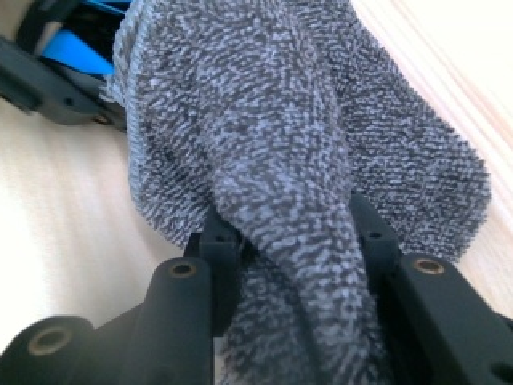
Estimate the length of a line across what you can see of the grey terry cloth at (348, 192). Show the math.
Real span ~ 12.3 cm
Edge pixels: (133, 192), (488, 192)
Span in pixels = 488 - 133 = 355 px
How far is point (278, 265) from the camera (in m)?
0.076
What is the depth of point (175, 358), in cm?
5.0
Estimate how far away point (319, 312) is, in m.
0.069
